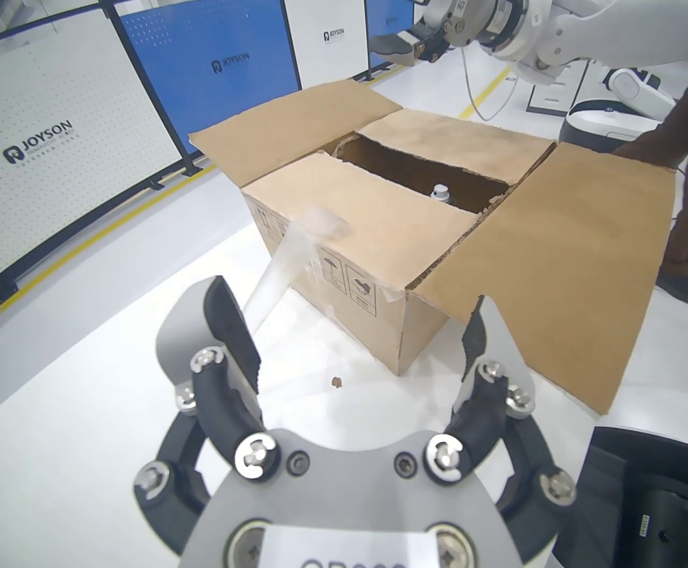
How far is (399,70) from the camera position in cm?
360.4

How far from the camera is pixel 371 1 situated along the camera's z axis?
2.81 meters

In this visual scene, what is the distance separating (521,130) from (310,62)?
7.089 feet

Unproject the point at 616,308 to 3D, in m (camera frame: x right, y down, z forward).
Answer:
(0.169, 0.016, 0.152)

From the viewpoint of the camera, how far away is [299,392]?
0.30 m

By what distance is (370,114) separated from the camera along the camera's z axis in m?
0.39

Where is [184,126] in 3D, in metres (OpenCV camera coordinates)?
(-1.282, -1.216, 1.896)

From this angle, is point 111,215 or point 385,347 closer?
point 385,347

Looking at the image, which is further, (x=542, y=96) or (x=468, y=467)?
(x=542, y=96)

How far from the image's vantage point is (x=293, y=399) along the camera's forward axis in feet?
0.96

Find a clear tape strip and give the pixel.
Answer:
(291,262)

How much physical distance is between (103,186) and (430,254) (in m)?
2.34

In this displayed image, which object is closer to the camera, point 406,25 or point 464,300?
point 464,300

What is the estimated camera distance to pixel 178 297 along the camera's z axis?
0.41 metres

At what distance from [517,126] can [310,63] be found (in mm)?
2110

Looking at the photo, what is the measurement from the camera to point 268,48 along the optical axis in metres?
2.15

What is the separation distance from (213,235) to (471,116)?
2451mm

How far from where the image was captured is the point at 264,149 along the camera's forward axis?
0.32m
